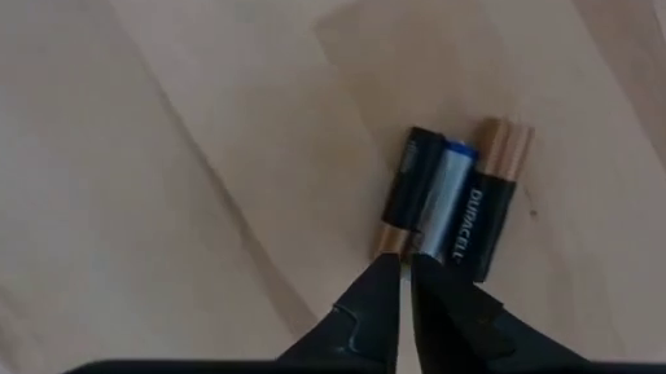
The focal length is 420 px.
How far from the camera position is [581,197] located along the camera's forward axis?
13.0 cm

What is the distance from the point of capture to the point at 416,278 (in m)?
0.09

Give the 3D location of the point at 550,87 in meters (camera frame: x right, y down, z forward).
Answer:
(0.066, -0.030, 0.124)

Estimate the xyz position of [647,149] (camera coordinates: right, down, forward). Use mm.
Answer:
(100, -12, 127)

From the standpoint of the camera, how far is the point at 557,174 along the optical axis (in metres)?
0.13

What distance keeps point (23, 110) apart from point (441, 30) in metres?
0.12

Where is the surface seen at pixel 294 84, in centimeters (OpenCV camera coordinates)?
(-1.1, -3.0, 12.5)

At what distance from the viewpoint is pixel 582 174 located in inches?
5.06

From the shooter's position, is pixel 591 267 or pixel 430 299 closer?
pixel 430 299

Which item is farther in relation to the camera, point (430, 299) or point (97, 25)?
point (97, 25)

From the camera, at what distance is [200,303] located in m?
0.14

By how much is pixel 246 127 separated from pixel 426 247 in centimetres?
6.5

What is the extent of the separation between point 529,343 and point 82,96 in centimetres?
13.1

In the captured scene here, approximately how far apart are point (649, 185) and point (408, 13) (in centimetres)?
9.5

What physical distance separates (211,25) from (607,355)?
6.65 inches

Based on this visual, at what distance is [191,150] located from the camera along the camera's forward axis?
0.13m

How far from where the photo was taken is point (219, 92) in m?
0.13

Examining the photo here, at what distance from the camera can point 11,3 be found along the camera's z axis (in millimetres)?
123

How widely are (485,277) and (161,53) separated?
0.12m

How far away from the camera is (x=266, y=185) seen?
131 mm
